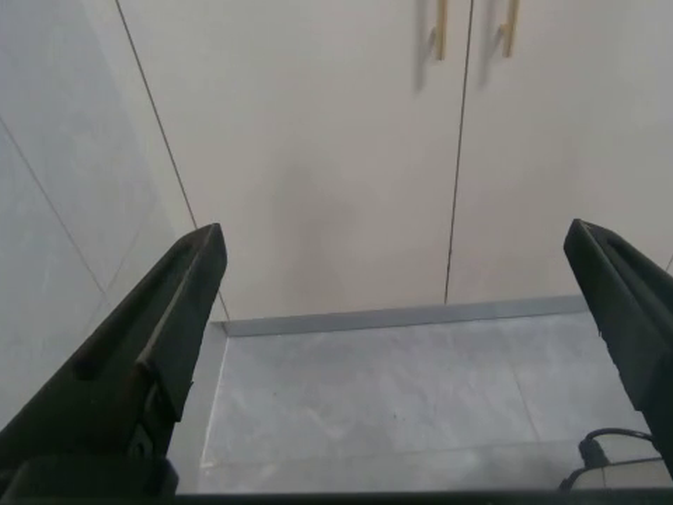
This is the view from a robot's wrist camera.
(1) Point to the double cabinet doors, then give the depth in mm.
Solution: 463,140, 630 millimetres
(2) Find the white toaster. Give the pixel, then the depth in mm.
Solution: White toaster not found
